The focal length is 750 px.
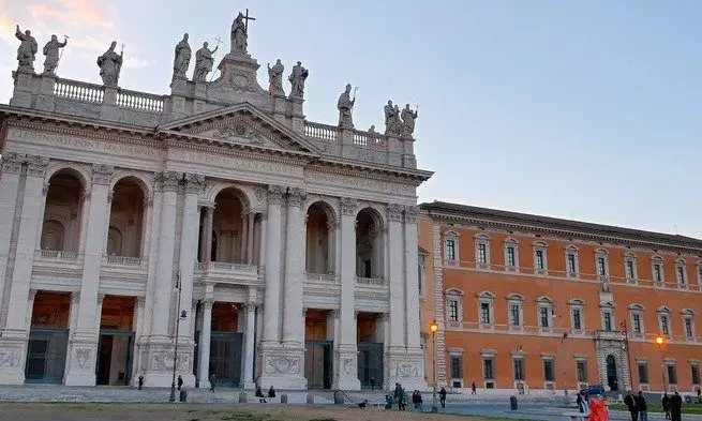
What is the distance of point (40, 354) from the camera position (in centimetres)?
3438

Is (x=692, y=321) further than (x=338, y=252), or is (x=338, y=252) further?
(x=692, y=321)

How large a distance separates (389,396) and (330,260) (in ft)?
35.6

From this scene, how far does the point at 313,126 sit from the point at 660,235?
30031 mm

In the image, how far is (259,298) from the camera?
126 ft

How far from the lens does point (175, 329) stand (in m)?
35.8

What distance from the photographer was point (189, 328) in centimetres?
3622

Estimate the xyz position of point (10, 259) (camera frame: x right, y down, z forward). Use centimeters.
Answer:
(-1560, 226, 3431)

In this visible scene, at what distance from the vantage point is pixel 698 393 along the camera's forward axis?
4906 centimetres

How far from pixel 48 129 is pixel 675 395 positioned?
29.3 meters

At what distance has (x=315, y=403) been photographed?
33.3 m

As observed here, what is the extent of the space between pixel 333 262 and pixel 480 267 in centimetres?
1167

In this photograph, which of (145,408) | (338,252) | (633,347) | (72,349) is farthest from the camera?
(633,347)

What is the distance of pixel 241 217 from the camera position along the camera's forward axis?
41531 mm

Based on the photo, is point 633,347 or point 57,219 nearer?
point 57,219

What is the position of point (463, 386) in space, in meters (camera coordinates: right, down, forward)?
(6.80, 10.63, 45.31)

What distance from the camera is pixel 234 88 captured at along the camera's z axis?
1610 inches

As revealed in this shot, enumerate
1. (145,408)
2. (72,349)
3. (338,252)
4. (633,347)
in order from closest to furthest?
(145,408) → (72,349) → (338,252) → (633,347)

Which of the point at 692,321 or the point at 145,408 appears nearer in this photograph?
the point at 145,408

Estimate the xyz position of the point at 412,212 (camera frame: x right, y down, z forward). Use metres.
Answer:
(3.56, 0.12, 43.62)

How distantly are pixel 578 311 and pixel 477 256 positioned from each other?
28.3 feet

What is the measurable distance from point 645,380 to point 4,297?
40932 millimetres

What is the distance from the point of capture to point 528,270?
49875mm
